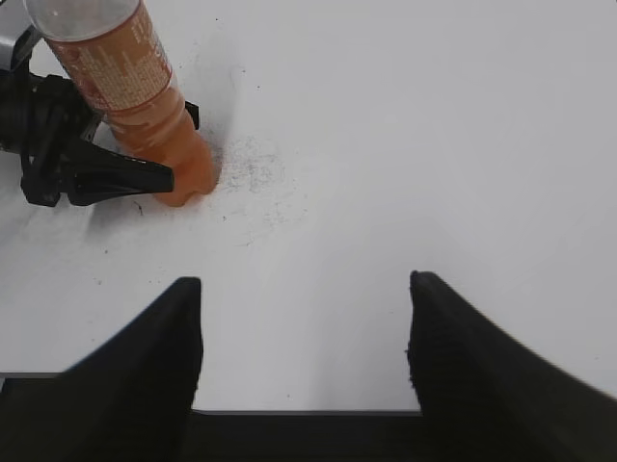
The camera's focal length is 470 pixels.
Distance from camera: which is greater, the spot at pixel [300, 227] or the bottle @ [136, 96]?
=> The spot at pixel [300, 227].
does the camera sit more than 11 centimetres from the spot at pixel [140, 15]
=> yes
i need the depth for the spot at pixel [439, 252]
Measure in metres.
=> Around 0.35 metres.
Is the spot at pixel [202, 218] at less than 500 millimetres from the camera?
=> yes
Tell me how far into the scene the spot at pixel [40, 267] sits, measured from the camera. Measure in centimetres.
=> Somewhere near 37 centimetres.
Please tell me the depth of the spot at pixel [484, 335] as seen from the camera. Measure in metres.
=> The spot at pixel [484, 335] sits about 0.09 metres away.
